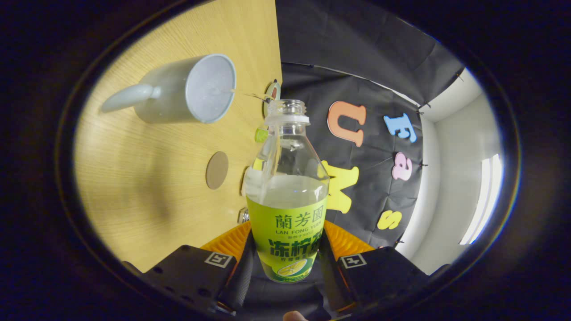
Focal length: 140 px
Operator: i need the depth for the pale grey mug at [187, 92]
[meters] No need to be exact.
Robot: 0.09 meters.
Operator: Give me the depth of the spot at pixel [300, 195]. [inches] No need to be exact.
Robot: 3 inches.
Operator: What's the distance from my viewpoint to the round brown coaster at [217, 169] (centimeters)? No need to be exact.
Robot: 39 centimeters.
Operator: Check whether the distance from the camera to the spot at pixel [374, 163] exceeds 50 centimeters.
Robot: Yes.
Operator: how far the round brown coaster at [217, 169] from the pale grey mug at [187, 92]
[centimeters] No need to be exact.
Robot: 34 centimeters.
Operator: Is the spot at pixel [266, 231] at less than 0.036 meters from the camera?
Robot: No.
